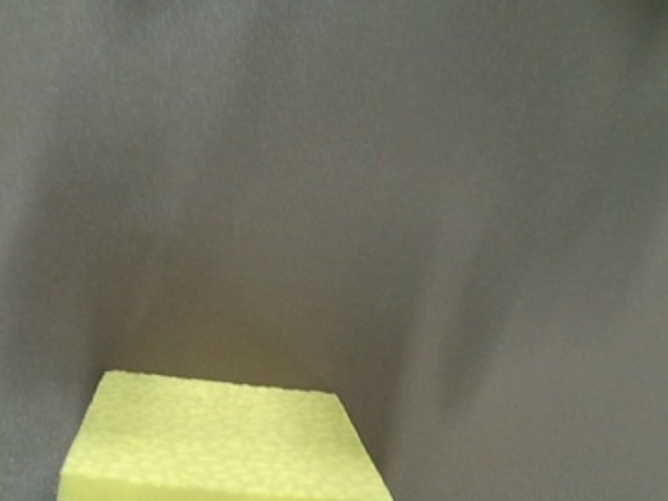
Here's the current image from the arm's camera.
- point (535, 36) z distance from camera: 7 in
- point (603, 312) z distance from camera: 8 in
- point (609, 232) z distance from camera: 8 in
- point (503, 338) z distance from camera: 8 in
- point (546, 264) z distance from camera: 8 in
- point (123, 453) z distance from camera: 5 in
